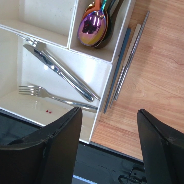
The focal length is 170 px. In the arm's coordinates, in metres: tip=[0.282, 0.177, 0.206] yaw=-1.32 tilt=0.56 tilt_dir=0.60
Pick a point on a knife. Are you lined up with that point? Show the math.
Knife: pixel (58, 70)
Going straight down, the gripper lands at: (129, 67)
Offset right in the picture ≈ -0.151 m
Offset up in the picture ≈ -0.013 m
Picture right, in the arm's axes = (cos(yaw), sin(yaw)) = (cos(-1.32), sin(-1.32)) = (0.248, -0.969)
Picture up, in the arm's axes = (-sin(yaw), cos(yaw)) = (0.969, 0.248)
Move = offset right * picture right + offset up * picture up = -0.151 * (0.248, -0.969) + (-0.013) * (0.969, 0.248) = (-0.050, 0.143) m
New position = tip + move = (0.282, 0.177) + (-0.050, 0.143) = (0.232, 0.320) m
Length of the move = sqrt((-0.050)^2 + 0.143^2) = 0.151 m
Lined up (within 0.02 m)? 0.151 >= 0.02, so no
